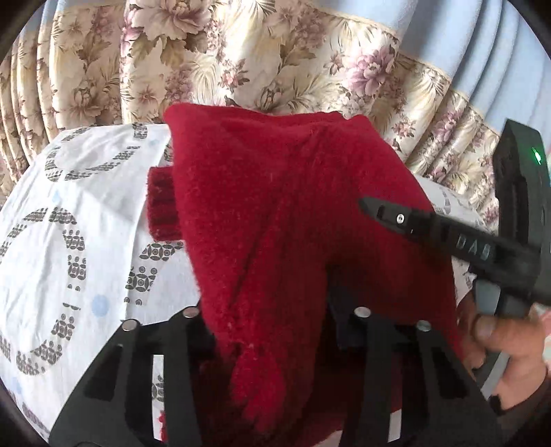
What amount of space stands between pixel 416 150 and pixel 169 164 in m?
0.61

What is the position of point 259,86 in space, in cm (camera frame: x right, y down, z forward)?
(-3.0, -24.5, 33.5)

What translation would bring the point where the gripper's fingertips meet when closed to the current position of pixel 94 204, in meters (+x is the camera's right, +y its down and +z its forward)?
(-0.173, -0.050, 0.018)

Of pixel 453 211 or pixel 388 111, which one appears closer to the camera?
pixel 453 211

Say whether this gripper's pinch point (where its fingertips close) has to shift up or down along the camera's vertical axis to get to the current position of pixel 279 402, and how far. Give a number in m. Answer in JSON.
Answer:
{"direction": "down", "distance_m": 0.030}

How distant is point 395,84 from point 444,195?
31.3 cm

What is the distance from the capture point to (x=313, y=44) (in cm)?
32.5

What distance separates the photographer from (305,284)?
0.09 meters

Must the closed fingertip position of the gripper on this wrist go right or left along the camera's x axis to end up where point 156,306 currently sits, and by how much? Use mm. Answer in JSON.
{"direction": "left", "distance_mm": 80}

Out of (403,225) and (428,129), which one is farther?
(428,129)

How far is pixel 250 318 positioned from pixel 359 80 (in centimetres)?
42.0

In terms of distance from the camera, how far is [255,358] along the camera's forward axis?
0.06 m

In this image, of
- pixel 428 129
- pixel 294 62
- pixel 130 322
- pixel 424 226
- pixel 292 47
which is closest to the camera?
pixel 130 322

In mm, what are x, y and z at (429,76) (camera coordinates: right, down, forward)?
(351, -328, 304)

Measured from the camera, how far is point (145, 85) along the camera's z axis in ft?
1.04

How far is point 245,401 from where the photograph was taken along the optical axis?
2.14 inches

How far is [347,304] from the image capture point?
0.09m

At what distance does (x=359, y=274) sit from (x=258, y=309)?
67mm

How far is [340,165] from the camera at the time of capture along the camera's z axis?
144 mm

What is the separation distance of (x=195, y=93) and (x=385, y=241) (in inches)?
19.09

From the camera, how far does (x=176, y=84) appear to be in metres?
0.37

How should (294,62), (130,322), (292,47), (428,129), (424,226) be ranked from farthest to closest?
(428,129) > (294,62) > (292,47) > (424,226) > (130,322)

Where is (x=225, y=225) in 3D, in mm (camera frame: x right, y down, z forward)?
(-21, 2, 90)

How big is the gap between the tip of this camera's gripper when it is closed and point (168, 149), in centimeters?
20.1

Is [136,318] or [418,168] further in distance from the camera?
[418,168]

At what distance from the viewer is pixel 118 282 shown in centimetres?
11.9

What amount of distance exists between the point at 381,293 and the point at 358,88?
377mm
